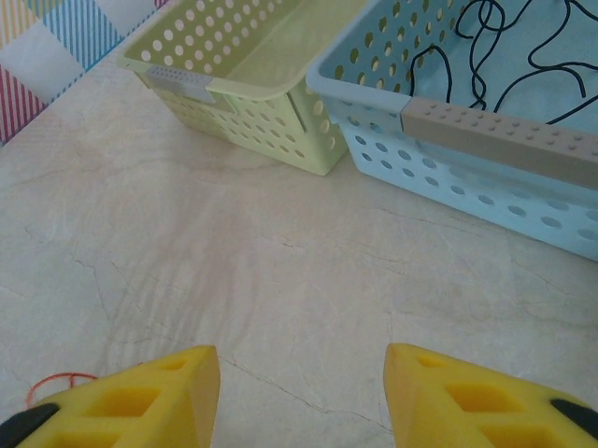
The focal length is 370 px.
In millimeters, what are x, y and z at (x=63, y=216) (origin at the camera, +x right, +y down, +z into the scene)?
(-230, -9, 362)

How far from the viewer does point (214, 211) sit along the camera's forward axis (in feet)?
0.94

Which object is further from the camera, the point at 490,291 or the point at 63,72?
the point at 63,72

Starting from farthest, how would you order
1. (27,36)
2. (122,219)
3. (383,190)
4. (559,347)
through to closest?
(27,36) > (122,219) > (383,190) > (559,347)

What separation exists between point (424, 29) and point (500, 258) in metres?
0.16

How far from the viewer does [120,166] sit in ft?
1.23

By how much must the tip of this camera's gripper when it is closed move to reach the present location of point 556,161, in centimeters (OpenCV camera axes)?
(8.6, -5.6, 2.8)

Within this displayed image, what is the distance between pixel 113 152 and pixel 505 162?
38.2cm

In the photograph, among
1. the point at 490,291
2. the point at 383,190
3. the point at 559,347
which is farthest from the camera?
the point at 383,190

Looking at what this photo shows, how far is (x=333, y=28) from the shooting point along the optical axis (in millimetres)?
364

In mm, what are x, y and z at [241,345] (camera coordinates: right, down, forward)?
(-31, 71, 214)

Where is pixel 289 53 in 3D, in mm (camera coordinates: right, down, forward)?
(-5, -173, 367)

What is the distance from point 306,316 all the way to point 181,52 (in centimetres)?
28.2

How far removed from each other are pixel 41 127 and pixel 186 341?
449 mm

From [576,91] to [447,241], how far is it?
0.13 meters

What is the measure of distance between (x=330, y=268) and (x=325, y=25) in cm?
27.6

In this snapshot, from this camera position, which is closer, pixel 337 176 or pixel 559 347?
pixel 559 347

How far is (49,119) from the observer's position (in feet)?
1.69

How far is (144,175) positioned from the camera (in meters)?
0.35

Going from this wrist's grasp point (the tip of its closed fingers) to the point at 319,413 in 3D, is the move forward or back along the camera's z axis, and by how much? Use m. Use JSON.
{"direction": "forward", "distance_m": 0.087}

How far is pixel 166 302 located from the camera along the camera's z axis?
0.829 ft

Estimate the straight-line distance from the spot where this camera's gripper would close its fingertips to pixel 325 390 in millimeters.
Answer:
104

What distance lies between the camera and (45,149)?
462mm

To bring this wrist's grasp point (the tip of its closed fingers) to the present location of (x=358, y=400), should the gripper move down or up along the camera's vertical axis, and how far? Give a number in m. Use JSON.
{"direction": "down", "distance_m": 0.050}

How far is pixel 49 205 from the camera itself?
38.2 centimetres

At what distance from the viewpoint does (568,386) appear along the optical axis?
0.493 feet

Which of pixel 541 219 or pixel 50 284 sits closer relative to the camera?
pixel 541 219
